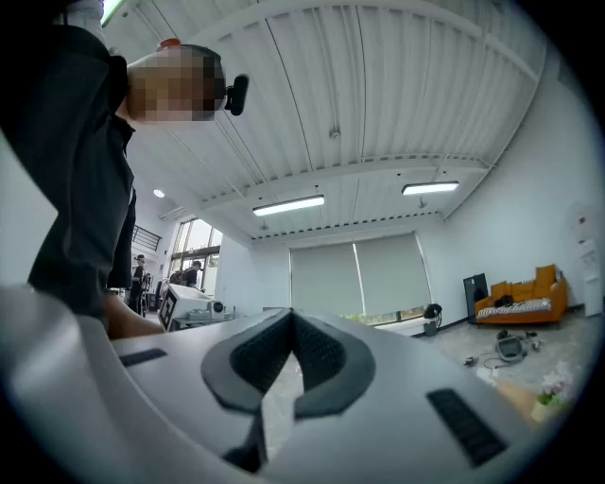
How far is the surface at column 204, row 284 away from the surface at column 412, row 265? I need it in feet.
20.9 feet
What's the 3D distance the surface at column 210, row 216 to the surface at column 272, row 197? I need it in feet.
4.4 feet
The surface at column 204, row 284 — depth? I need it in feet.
14.7 feet
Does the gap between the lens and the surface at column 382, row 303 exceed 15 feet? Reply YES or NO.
NO
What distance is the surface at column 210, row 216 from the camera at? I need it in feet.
8.5 feet
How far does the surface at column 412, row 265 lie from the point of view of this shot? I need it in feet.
9.8 feet
